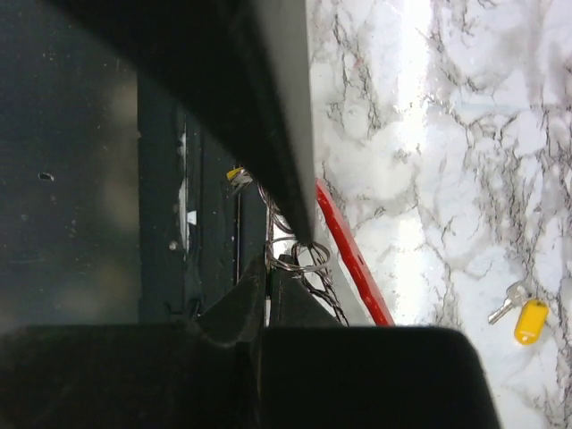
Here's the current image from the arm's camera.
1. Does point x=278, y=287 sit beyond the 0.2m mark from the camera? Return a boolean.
False
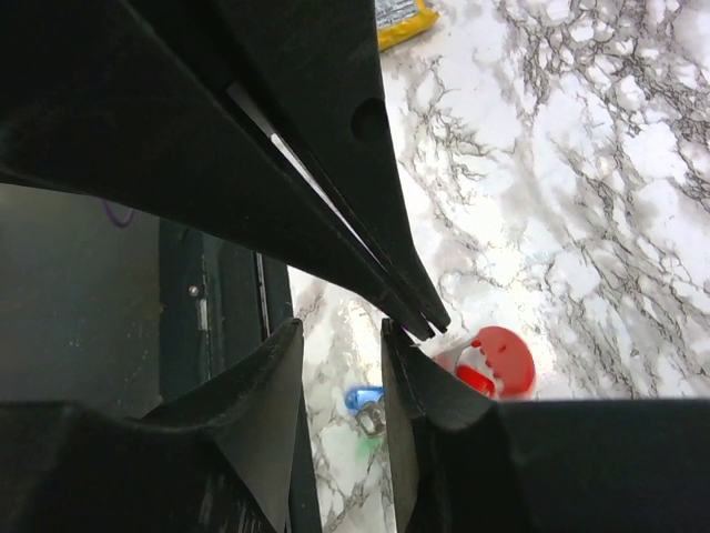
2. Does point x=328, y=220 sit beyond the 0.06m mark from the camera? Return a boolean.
True
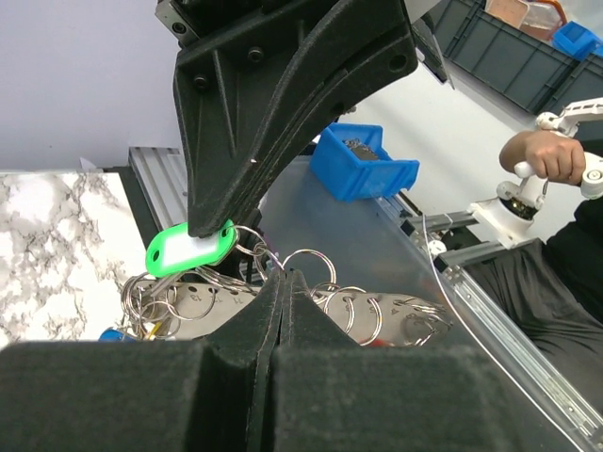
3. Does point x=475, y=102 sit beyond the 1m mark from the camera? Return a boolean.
True
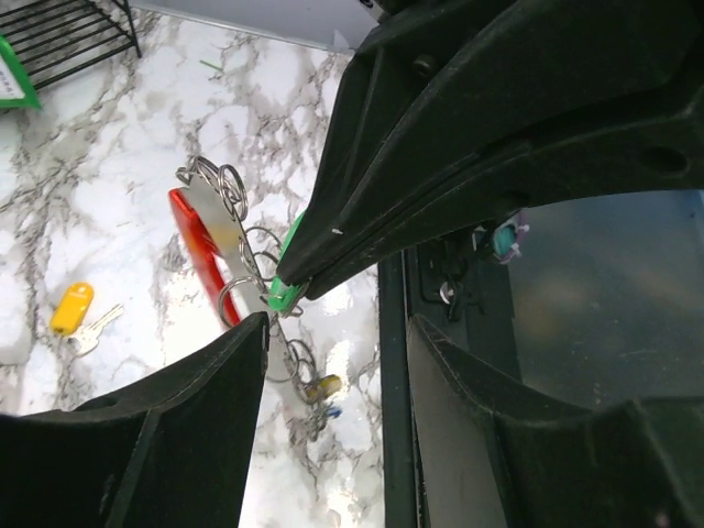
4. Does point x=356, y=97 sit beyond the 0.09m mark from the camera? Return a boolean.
True
